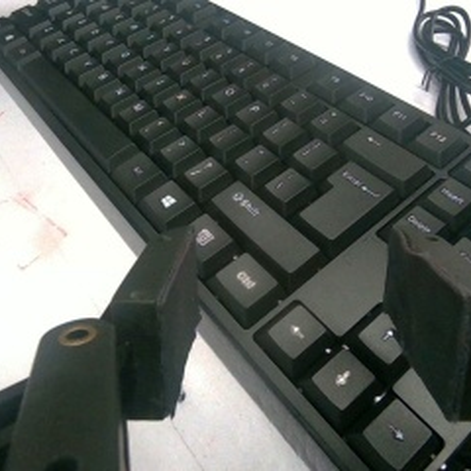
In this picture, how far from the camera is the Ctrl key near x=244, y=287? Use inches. 5.5 inches
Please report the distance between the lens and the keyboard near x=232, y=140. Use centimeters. 18.1 centimeters
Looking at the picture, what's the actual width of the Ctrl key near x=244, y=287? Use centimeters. 1.7 centimeters
